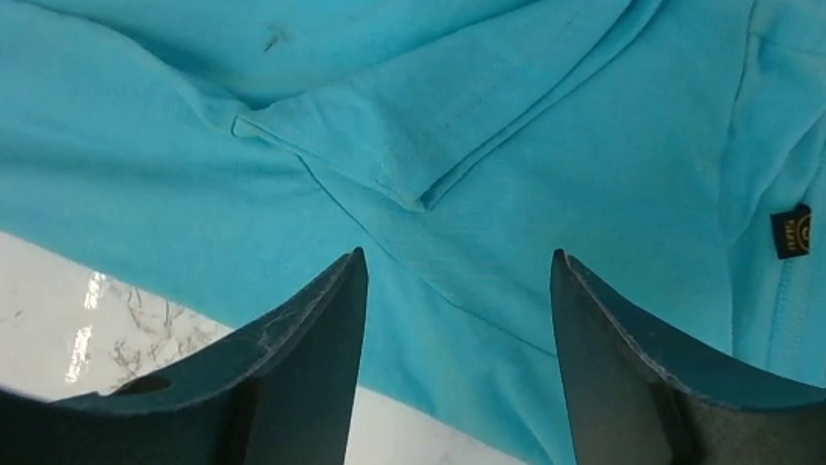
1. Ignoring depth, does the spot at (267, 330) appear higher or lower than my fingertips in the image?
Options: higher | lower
lower
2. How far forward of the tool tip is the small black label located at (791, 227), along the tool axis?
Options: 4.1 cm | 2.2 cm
4.1 cm
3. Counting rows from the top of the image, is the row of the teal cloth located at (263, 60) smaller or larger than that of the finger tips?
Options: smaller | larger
smaller
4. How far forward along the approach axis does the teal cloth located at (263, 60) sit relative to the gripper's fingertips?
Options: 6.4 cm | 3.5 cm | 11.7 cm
11.7 cm
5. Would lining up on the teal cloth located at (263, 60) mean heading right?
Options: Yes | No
No
